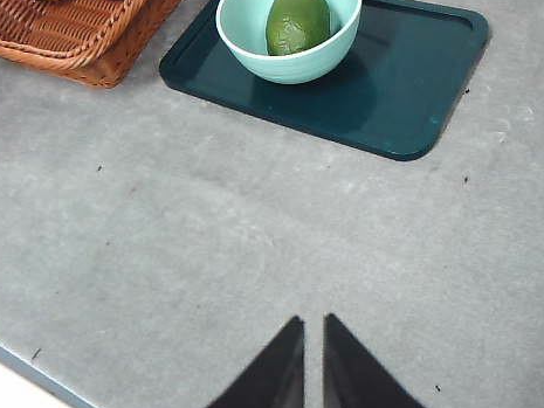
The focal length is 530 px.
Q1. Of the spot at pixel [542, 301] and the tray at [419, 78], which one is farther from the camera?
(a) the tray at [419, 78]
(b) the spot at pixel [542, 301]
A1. (a)

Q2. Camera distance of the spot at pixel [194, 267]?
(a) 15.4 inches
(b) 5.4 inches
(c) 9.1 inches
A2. (a)

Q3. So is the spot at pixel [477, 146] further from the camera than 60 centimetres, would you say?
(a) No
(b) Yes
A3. (a)

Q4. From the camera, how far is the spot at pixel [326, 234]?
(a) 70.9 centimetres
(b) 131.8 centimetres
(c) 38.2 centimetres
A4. (c)

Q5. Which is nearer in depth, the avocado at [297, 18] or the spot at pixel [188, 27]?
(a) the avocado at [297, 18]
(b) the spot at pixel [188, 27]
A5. (a)

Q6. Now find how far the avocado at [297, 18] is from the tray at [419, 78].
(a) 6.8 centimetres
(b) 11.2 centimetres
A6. (b)

